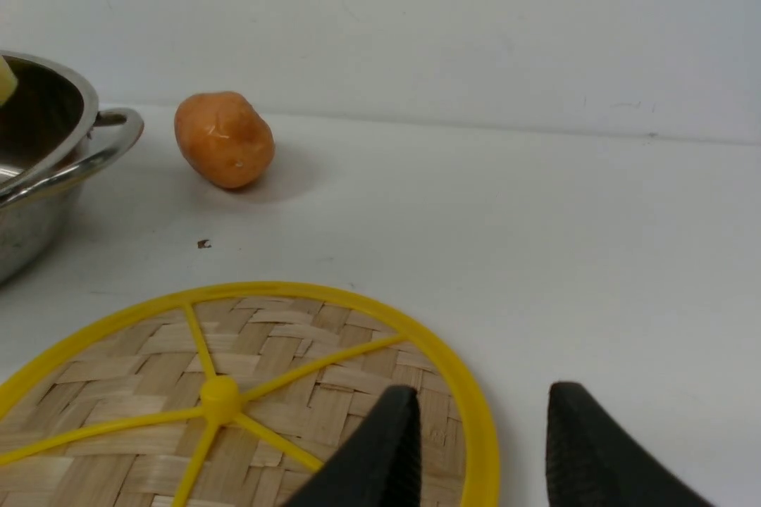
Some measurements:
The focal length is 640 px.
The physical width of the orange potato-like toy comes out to 0.070 meters.
